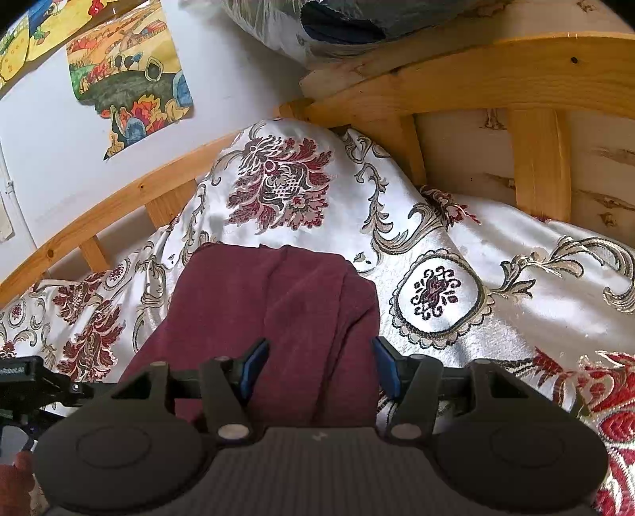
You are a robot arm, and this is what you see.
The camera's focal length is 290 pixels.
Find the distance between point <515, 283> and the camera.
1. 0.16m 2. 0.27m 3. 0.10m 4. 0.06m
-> 1.
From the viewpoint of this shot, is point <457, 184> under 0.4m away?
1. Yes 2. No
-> 1.
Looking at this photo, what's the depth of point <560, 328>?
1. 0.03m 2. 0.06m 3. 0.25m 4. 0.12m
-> 4.
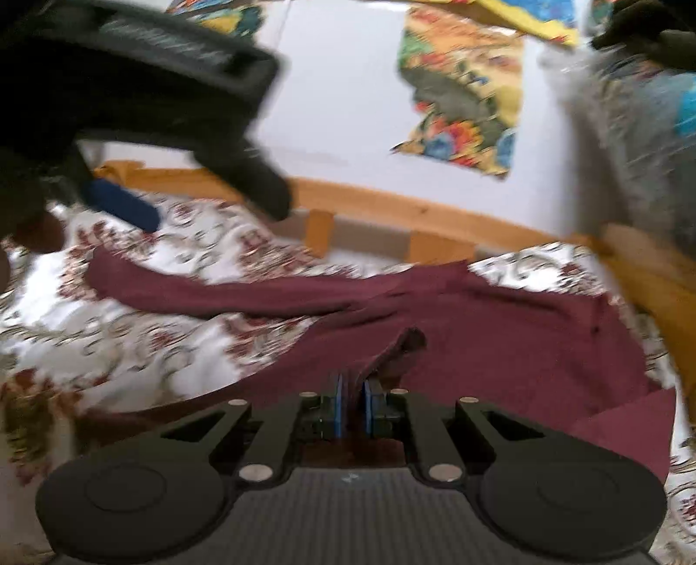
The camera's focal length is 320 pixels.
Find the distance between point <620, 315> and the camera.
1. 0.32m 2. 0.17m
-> 1.
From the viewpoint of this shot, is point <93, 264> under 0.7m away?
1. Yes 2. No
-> 1.
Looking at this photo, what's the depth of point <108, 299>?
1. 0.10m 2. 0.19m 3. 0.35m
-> 3.
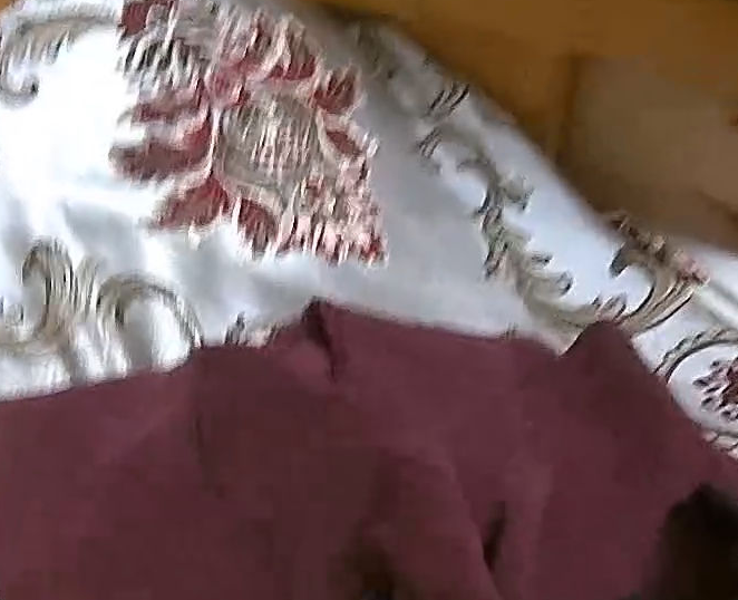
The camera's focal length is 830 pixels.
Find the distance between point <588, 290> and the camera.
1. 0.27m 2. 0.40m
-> 2.
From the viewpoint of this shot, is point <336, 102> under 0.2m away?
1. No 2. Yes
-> 1.
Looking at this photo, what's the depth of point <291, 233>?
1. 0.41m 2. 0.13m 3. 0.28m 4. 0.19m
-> 1.
